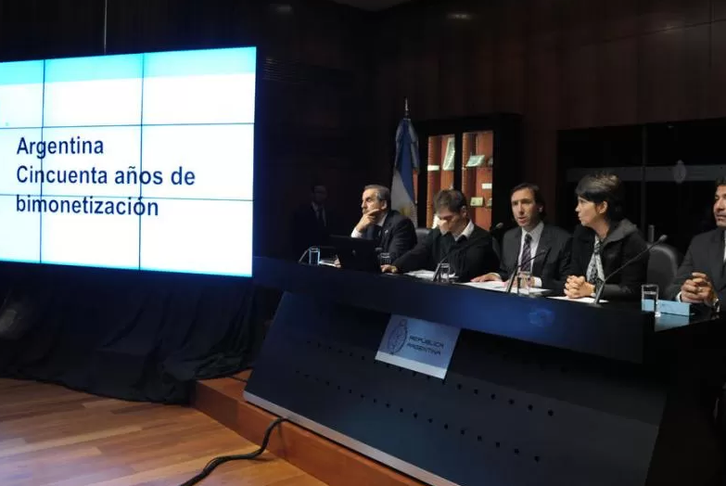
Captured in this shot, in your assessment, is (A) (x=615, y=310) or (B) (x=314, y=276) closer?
(A) (x=615, y=310)

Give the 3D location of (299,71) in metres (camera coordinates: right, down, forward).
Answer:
(-0.62, -1.68, 7.01)

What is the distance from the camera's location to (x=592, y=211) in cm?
287

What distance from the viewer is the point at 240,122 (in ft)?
13.8

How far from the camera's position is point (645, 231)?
5.19m

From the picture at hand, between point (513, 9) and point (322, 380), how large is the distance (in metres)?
4.17

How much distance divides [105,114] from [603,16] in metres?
3.70

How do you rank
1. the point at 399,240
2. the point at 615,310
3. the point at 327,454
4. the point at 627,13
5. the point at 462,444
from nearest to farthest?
the point at 615,310 → the point at 462,444 → the point at 327,454 → the point at 399,240 → the point at 627,13

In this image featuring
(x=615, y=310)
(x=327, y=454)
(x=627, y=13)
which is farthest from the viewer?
(x=627, y=13)

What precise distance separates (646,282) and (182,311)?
113 inches

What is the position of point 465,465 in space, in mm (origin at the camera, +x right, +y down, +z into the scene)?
(358, 773, 2458)

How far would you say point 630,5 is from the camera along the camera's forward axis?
525 centimetres

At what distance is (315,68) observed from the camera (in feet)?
23.3

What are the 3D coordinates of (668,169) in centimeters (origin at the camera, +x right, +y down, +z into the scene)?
(219, -53, 503)

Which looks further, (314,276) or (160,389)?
(160,389)

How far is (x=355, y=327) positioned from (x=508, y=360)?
2.93 feet

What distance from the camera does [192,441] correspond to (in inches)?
140

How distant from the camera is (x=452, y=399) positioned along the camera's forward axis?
259 cm

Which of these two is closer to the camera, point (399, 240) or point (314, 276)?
point (314, 276)

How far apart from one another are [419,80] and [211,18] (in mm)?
2013

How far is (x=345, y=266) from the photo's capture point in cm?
322

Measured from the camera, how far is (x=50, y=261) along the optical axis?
15.4 ft

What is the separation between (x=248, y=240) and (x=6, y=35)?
275 cm
